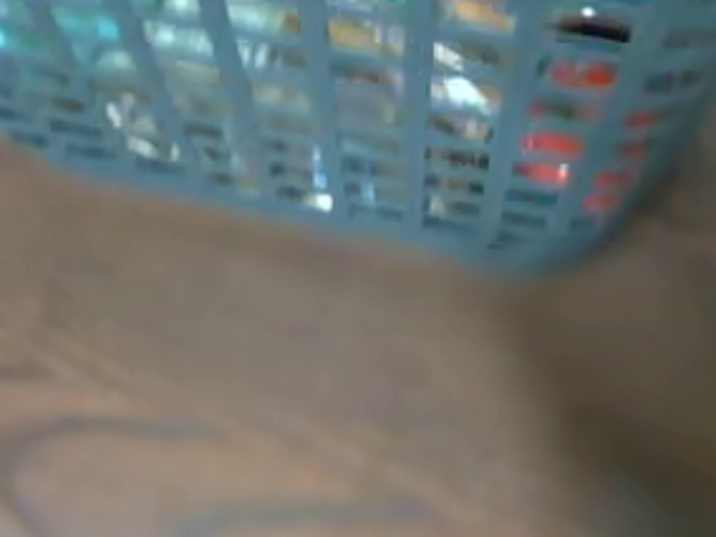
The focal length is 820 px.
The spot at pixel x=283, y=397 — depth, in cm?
41.5 centimeters
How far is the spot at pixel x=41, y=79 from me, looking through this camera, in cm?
36.2 centimeters
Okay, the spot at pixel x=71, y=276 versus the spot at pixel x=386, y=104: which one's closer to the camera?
the spot at pixel x=386, y=104
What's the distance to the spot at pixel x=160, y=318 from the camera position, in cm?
43.6 centimeters
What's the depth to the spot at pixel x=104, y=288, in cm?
44.6 centimeters
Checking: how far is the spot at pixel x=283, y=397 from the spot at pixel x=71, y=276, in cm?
13.3 centimeters
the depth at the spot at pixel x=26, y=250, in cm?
45.9 centimeters
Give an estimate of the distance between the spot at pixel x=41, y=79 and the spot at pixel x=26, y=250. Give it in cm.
12.7 centimeters
